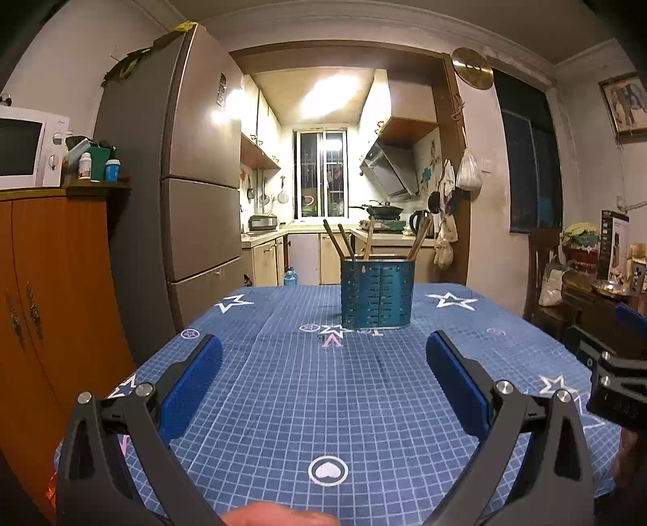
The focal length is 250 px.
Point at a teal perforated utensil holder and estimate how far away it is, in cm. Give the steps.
Pixel: (377, 292)
Edges: (341, 292), (412, 292)
Span in pixels = 412 - 341 = 71 px
Actual span ≈ 14.4 cm
Depth = focal length * actual span / span in pixels = 250 * 14.4 / 71 = 50.7 cm
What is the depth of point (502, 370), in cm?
28.9
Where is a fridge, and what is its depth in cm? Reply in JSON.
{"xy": [194, 194], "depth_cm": 79.9}
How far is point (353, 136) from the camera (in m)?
3.309
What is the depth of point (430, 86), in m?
1.390
